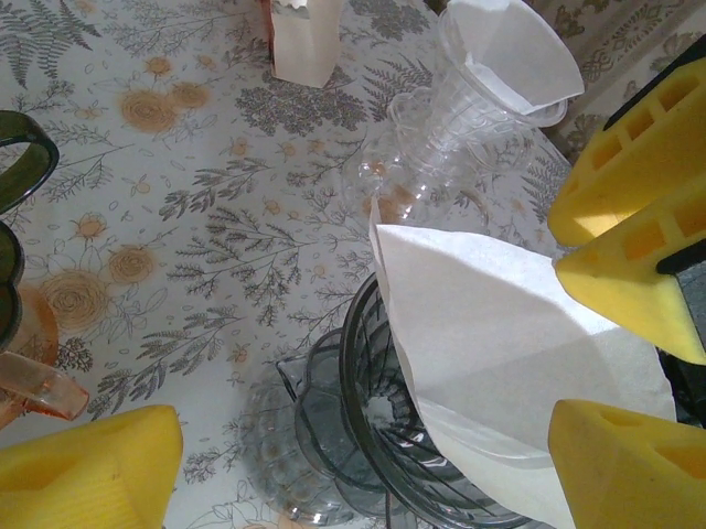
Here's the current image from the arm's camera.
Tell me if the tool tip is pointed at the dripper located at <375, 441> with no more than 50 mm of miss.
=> Yes.
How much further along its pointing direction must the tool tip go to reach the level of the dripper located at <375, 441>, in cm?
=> Around 2.8 cm to go.
